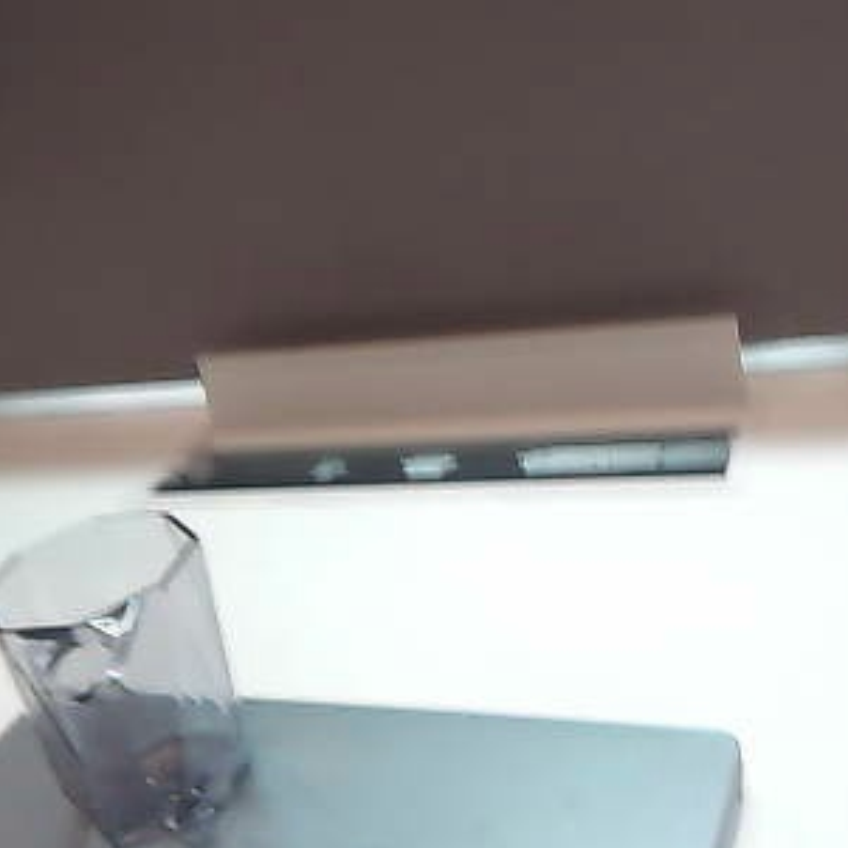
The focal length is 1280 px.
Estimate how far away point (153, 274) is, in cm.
90.3
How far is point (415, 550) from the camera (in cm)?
68.9
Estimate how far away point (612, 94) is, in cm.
73.6
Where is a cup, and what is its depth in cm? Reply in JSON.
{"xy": [105, 624], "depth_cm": 43.3}
